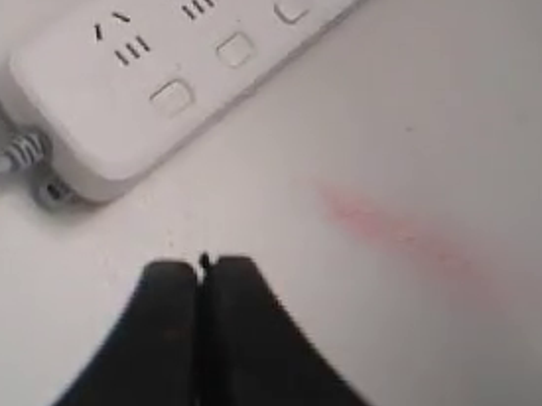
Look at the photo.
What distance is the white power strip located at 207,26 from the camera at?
42.1 centimeters
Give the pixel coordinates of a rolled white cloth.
Not in view
